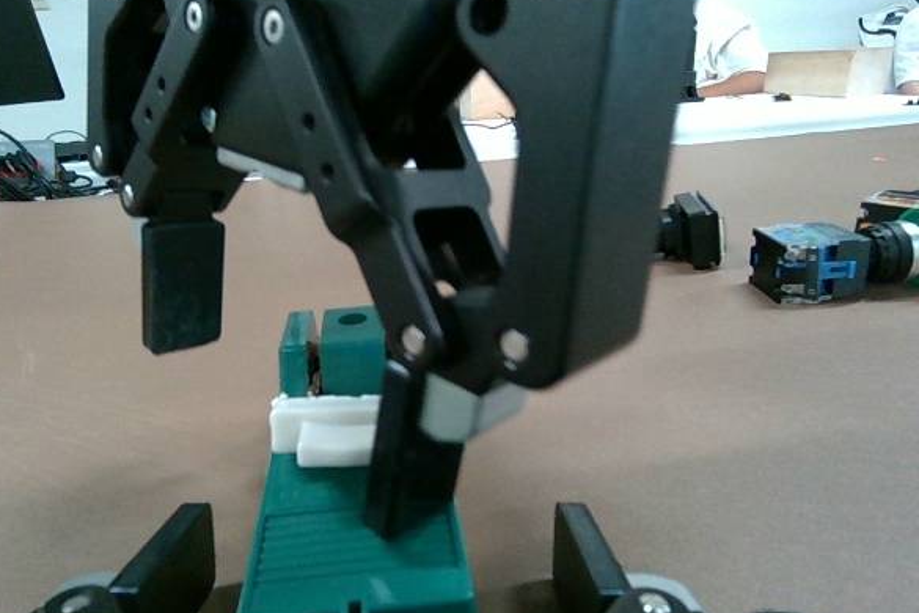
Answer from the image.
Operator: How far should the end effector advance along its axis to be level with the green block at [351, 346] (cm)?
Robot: 0.8 cm.
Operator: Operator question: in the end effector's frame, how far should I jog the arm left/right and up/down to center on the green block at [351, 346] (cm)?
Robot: 0.9 cm left, then 5.2 cm up.
